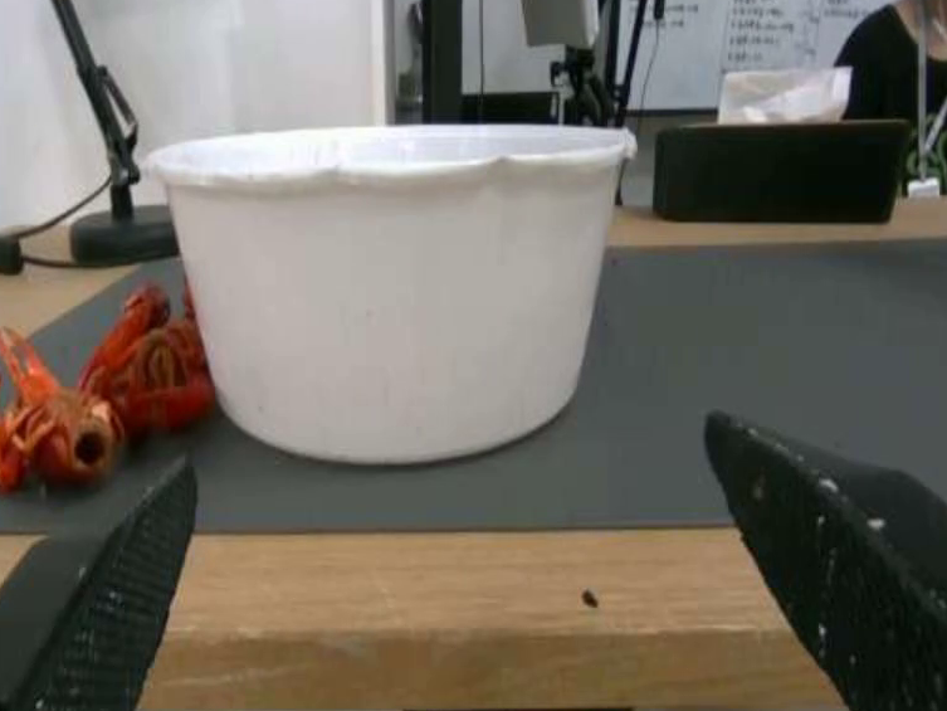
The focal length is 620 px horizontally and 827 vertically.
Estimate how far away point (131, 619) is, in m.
0.09
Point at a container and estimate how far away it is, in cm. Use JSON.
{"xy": [394, 278], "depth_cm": 21.1}
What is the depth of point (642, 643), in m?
0.17
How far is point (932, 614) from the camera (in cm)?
7.0
